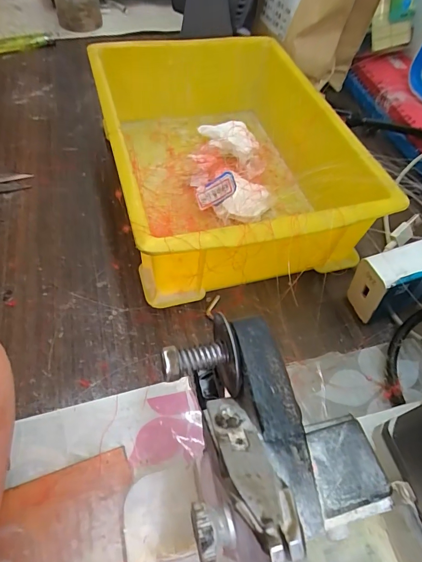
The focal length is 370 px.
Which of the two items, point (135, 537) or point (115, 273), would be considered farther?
point (115, 273)

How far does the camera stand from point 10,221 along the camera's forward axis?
0.29 metres

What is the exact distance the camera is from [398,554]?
0.17m

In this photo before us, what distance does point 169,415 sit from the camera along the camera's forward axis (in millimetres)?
219

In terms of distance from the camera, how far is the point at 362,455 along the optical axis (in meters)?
0.10

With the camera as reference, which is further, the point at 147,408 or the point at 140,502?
the point at 147,408

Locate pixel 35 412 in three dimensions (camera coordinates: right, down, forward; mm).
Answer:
(-103, 77, 215)

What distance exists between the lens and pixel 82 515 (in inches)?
7.33

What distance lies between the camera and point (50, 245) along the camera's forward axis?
0.29 meters

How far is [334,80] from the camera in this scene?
0.45 m

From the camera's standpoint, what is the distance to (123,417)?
21.7 cm

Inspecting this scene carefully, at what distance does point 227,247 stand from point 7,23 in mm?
557

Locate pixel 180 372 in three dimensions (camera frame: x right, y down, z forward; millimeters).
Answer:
(-8, 26, 102)

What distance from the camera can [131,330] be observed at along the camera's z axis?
0.821 ft

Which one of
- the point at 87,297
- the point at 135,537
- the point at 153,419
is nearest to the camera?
the point at 135,537

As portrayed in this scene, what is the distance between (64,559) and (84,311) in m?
0.14

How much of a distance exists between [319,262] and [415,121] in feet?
0.74

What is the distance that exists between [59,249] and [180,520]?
206 millimetres

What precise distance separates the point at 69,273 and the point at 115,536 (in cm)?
17.1

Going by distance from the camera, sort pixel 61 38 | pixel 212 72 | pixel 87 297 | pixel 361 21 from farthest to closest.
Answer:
pixel 61 38 > pixel 361 21 > pixel 212 72 > pixel 87 297

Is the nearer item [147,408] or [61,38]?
[147,408]

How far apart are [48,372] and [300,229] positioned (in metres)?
0.18

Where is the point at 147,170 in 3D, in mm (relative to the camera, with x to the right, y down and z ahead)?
(-58, -100, 332)
